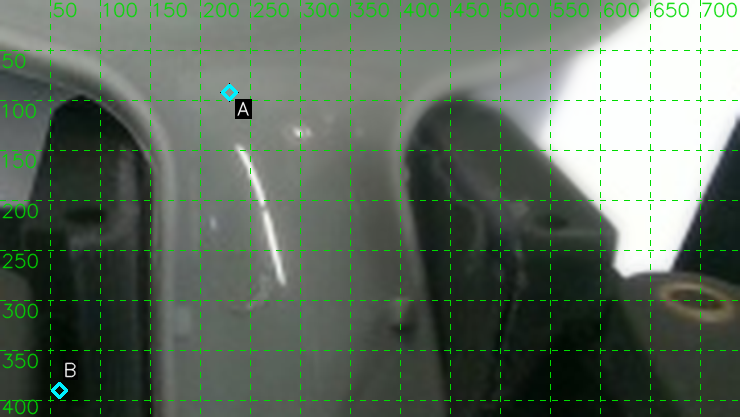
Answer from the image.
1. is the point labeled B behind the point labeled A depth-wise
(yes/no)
No.
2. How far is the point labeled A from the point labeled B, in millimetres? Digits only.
38
